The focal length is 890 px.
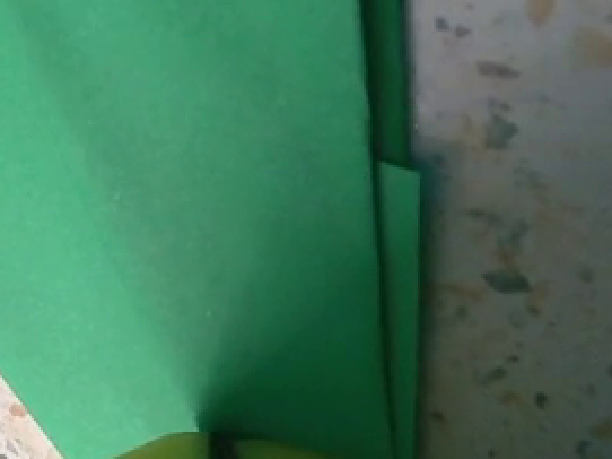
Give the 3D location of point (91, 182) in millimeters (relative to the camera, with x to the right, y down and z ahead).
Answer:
(-21, -5, 85)

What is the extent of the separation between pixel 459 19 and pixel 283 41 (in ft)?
0.043

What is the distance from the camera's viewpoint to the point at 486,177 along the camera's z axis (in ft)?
0.212

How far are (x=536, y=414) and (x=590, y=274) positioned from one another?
14mm

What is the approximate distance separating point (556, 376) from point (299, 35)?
0.032 metres

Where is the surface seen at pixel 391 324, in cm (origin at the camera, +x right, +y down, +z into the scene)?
(0.7, 0.8, 7.4)

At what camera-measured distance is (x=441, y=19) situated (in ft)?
0.200

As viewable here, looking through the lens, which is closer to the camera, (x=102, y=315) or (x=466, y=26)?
(x=466, y=26)

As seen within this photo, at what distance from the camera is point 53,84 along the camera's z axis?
0.082 m

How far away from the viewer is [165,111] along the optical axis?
0.075 m

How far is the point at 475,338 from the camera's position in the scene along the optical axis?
0.235 ft

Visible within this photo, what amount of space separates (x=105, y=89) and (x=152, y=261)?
17 mm

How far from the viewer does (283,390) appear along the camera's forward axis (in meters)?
0.082

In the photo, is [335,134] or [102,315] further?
[102,315]

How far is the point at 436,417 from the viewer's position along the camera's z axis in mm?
77

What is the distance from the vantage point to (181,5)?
6.9 centimetres

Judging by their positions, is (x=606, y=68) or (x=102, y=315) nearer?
(x=606, y=68)

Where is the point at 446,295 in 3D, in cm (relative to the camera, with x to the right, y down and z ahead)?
(1.1, 0.5, 7.1)

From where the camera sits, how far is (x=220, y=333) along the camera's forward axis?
0.084 metres
